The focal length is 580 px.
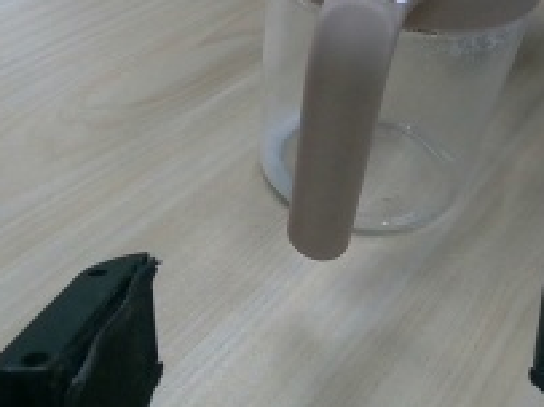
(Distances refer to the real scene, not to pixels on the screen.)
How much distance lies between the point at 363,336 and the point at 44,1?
24.6cm

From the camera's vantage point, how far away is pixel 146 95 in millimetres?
252

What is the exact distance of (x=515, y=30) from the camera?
15.7 cm

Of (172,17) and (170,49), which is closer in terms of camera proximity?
(170,49)

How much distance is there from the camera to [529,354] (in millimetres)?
167

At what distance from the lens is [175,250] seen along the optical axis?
0.189 metres

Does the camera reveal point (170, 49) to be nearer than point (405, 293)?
No

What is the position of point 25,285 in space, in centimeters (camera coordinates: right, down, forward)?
(-7.4, 2.5, 17.5)

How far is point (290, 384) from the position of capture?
0.511ft

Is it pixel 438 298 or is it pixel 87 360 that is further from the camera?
pixel 438 298

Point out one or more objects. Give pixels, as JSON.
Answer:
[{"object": "clear jar", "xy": [392, 97]}]

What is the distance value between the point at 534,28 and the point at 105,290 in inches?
12.33

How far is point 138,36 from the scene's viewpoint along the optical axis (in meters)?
0.288

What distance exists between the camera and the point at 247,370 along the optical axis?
0.158 meters

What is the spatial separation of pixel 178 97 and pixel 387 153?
112mm

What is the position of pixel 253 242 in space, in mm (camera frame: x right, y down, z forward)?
(-6, 13, 194)

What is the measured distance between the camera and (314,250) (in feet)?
0.513

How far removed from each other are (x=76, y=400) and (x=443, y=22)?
120mm
